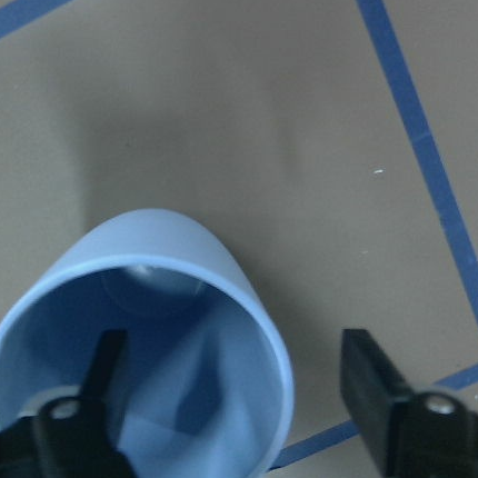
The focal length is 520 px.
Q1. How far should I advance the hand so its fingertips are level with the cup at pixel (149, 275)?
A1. 7.5 centimetres.

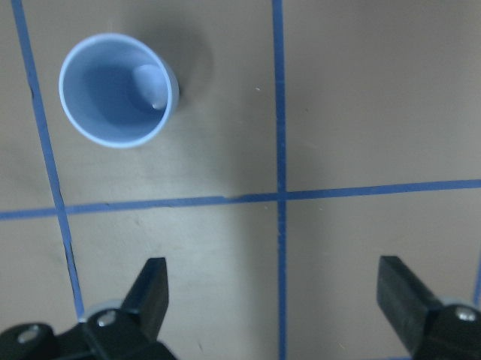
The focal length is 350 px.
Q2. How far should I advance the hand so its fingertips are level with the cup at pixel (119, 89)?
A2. 19.2 centimetres.

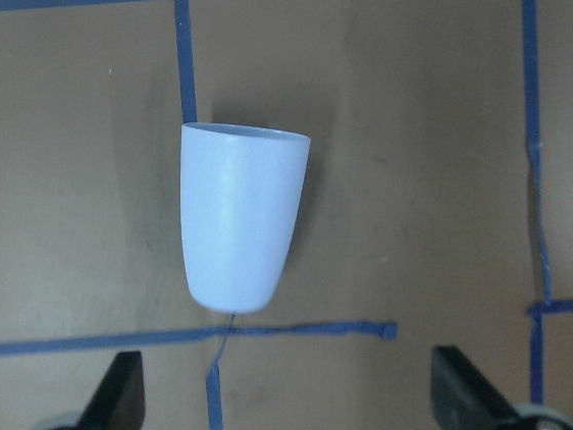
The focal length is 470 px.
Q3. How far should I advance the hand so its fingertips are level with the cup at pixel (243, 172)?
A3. 10.8 centimetres.

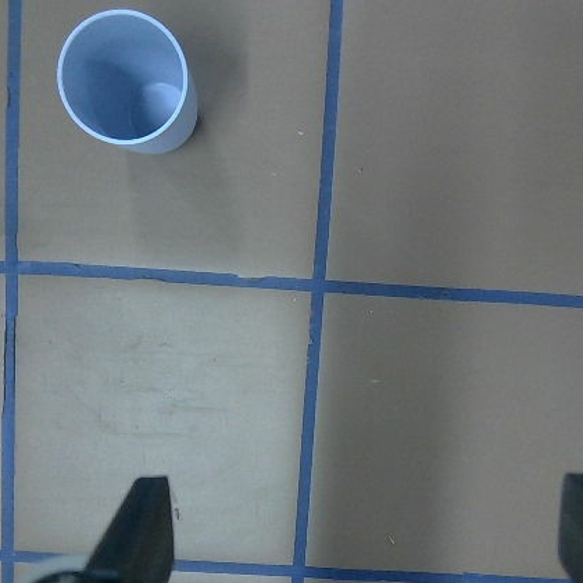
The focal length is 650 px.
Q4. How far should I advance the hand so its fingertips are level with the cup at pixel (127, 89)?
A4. 35.2 centimetres.

